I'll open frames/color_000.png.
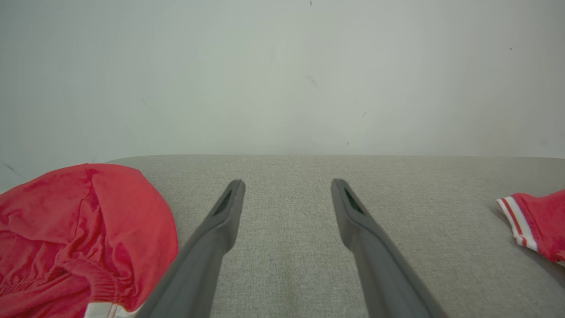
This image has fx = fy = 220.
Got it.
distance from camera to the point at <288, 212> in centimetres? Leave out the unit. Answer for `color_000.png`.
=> 23.4
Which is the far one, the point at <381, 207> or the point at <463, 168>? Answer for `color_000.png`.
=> point at <463, 168>
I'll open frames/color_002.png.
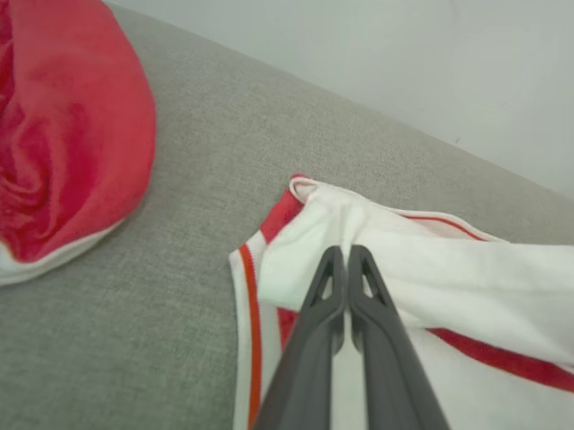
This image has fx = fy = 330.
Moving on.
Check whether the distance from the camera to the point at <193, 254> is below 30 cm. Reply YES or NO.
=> YES.
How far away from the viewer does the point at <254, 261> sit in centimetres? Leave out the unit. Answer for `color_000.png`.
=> 18.3
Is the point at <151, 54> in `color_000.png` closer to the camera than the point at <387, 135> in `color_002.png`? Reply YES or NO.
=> NO.
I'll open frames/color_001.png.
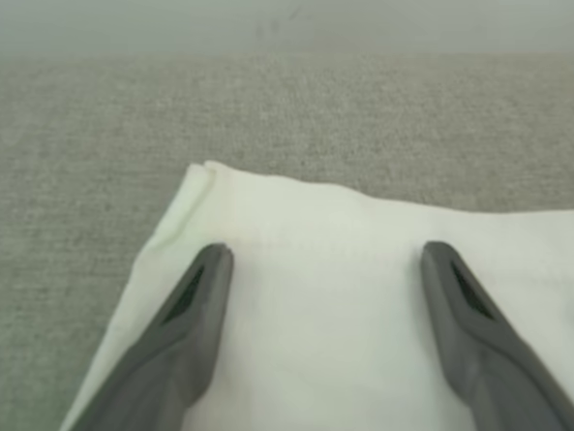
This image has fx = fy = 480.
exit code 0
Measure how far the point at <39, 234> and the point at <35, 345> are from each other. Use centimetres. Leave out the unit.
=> 2.6
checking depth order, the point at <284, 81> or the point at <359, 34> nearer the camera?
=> point at <284, 81>
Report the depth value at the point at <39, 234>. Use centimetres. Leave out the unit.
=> 10.8
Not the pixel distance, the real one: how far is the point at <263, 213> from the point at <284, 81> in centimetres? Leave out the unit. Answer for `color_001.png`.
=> 5.7
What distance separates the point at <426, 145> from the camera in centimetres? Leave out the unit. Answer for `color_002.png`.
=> 26.2
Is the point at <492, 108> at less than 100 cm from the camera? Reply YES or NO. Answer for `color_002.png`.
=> YES.
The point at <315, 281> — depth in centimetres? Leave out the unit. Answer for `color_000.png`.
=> 16.8
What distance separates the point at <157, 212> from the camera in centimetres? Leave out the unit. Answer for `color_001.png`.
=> 11.2
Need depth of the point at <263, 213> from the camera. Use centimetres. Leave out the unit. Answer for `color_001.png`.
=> 10.8
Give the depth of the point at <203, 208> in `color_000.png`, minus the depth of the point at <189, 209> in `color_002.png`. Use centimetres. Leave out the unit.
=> 9.0
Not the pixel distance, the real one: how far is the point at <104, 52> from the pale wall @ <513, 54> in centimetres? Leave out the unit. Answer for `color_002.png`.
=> 53.4
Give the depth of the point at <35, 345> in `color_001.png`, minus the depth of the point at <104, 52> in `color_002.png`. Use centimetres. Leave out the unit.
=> -8.1
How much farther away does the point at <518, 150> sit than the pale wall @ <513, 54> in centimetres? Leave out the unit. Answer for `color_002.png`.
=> 10.4
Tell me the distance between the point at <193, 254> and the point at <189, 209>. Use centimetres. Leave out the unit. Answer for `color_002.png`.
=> 2.3
